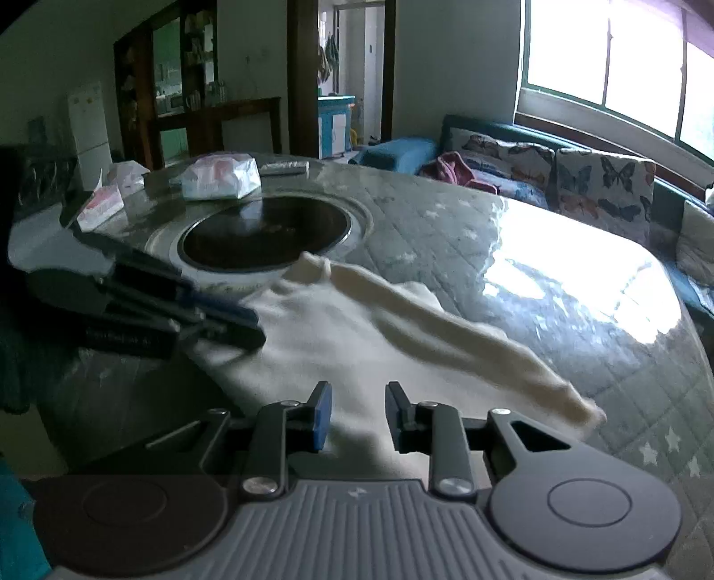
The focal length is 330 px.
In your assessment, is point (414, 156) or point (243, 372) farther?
point (414, 156)

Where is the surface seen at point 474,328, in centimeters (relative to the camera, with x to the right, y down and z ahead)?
(8.4, 1.4, 23.3)

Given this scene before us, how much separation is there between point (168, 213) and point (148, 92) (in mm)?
4428

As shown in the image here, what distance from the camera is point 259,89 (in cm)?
225.3

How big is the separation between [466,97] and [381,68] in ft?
10.196

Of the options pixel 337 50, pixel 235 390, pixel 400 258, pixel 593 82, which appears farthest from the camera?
pixel 337 50

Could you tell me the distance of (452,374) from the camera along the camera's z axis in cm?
21.5

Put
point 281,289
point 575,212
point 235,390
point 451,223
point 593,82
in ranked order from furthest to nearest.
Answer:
point 593,82
point 575,212
point 451,223
point 281,289
point 235,390

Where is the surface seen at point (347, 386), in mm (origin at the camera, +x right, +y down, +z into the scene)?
(-7, 46, 196)

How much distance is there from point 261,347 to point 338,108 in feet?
11.988

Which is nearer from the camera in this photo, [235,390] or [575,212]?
[235,390]

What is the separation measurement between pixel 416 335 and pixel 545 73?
2.895m

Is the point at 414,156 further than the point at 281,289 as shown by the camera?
Yes

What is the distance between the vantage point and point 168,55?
291.0 centimetres

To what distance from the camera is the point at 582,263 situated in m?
0.381

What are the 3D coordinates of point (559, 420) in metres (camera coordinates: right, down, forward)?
(0.127, 0.071, 0.173)

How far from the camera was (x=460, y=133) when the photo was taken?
1.675 meters

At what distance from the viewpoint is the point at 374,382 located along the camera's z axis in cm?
20.2

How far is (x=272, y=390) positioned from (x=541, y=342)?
0.227 metres

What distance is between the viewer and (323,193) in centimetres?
54.6

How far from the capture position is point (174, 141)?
11.043ft

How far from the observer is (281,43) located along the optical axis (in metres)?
1.948

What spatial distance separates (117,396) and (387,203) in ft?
1.484
